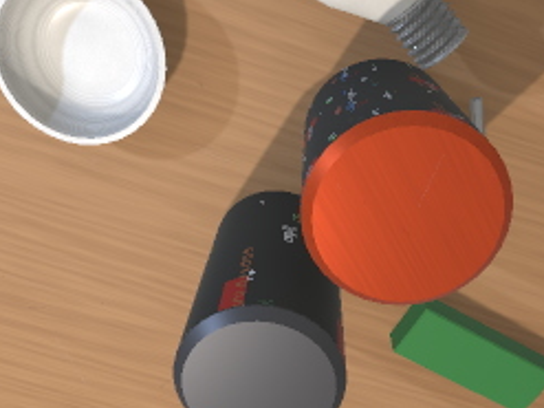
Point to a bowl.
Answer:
[75, 51]

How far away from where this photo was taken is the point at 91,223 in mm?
342

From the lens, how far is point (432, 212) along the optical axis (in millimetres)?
209

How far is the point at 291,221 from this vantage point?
290mm

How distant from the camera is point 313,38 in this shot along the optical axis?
0.975 feet

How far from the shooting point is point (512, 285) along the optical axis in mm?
340

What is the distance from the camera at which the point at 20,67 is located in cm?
29.9

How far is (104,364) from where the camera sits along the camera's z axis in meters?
0.379

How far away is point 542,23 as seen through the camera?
0.944 feet

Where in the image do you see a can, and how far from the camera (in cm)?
(399,186), 20.6 cm

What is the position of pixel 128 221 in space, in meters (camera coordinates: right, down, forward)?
(-0.078, 0.010, 0.340)
